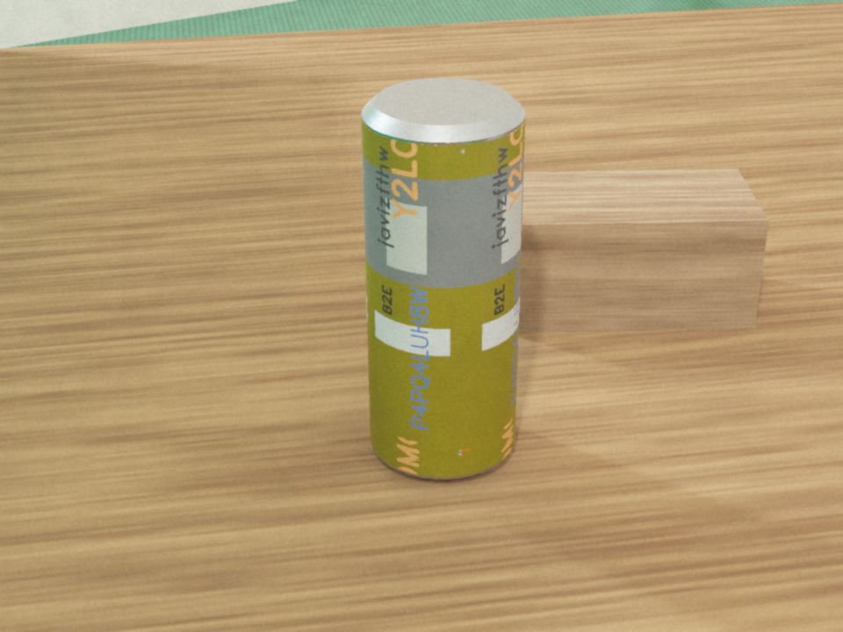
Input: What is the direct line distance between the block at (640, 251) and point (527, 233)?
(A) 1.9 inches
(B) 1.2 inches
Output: A
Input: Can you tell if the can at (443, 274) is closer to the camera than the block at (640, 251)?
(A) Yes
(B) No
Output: A
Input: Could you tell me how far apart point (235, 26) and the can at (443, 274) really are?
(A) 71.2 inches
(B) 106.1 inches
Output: B
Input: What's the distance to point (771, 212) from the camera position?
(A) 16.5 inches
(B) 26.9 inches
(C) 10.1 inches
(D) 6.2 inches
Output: B
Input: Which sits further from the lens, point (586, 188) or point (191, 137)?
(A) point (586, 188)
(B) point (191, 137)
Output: B
